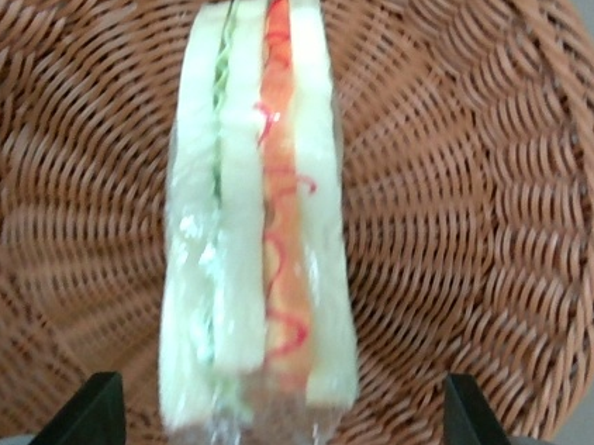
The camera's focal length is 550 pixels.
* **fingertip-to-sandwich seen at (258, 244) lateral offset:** Left 0.8 cm.
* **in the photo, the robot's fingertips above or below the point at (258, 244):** Below.
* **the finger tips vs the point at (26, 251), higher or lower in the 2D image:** Lower.
